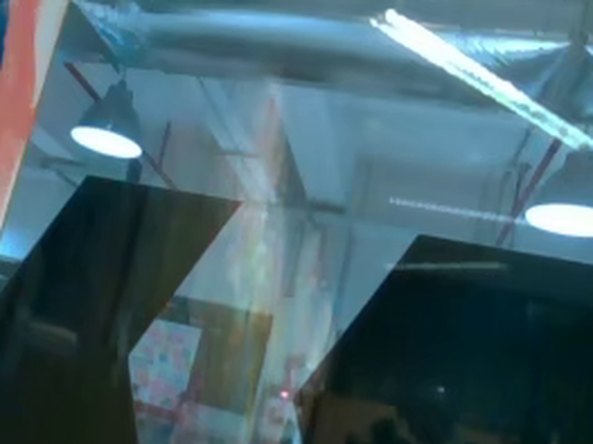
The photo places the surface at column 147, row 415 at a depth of 813 mm.
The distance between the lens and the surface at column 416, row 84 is 858 mm.
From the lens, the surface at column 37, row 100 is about 907 mm away.
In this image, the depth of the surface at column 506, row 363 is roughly 790 mm.
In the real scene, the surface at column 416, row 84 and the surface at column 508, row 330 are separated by 286 mm, point to point.
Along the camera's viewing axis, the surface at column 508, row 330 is 797 mm out.
